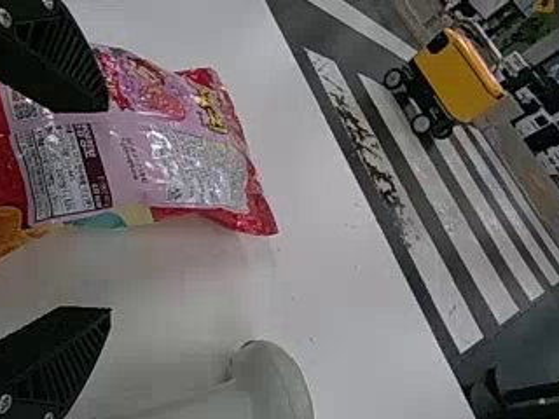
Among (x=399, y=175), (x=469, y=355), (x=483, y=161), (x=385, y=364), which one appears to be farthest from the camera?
(x=483, y=161)

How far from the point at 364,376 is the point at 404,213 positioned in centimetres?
227.5

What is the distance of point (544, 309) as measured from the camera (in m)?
3.475

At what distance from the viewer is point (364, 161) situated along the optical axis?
251.3 cm

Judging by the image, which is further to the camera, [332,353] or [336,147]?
[336,147]

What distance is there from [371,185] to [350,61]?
5.001 feet

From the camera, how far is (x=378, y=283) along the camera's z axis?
0.460 m

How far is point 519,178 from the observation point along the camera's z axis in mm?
5764

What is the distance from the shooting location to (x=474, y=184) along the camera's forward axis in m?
4.034

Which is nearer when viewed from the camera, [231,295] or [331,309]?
[231,295]

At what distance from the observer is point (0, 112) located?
0.197 meters

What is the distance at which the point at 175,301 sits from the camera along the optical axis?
10.46 inches

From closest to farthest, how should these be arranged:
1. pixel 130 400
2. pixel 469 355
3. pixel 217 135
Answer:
1. pixel 130 400
2. pixel 217 135
3. pixel 469 355

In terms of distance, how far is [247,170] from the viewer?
321 millimetres

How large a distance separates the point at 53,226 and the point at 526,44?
50.030 feet

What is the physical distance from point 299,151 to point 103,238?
0.978 feet

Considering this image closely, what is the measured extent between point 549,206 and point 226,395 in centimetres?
697.7

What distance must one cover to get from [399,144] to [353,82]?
2.045 feet

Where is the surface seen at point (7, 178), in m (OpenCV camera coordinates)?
(-0.143, -0.016, 0.188)

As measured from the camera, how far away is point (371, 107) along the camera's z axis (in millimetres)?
3128

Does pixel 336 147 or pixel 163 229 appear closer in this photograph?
pixel 163 229

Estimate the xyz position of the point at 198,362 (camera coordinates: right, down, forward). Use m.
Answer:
(-0.056, 0.105, 0.256)

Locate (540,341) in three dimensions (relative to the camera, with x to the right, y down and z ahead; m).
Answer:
(1.958, 0.995, 3.010)
